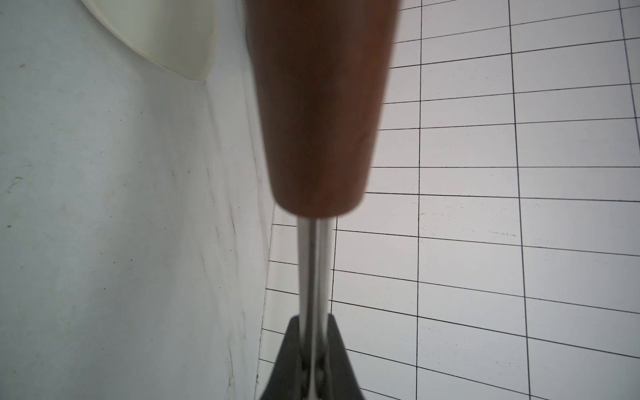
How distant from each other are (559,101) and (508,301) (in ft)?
1.137

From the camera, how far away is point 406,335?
41.3cm

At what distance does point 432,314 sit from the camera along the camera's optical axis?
40.7 cm

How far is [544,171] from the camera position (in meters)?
0.393

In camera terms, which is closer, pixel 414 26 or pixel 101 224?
pixel 101 224

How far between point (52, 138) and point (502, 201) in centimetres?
58.2

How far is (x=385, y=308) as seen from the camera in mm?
429

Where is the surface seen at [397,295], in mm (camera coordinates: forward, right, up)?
(428, 165, -171)

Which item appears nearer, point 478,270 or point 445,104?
point 478,270

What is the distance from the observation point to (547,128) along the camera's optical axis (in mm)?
401

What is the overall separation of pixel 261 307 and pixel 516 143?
562 mm

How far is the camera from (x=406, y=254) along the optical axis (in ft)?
1.425

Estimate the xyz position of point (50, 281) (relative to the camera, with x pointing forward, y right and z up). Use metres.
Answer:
(0.156, -0.182, -0.053)

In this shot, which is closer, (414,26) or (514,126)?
(514,126)

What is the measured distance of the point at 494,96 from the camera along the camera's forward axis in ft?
1.422

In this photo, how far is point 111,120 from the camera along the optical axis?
0.186 metres

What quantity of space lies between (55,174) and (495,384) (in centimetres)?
60.3

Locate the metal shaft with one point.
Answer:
(313, 270)
